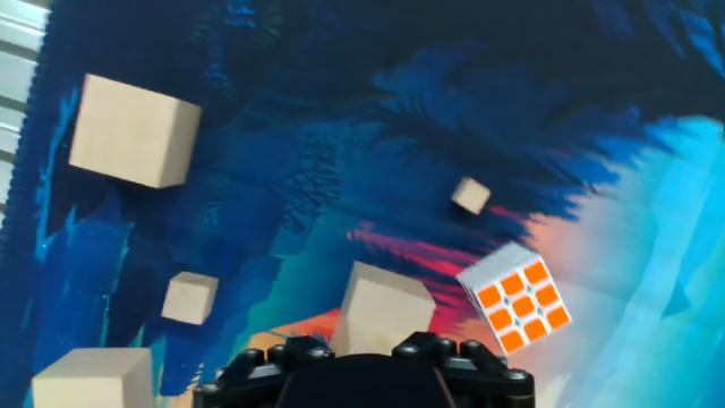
width of the tiny cube @ column 193, row 287: 0.03m
camera depth of the tiny cube @ column 193, row 287: 0.38m
the block @ column 137, row 125 distance to camera: 0.34m
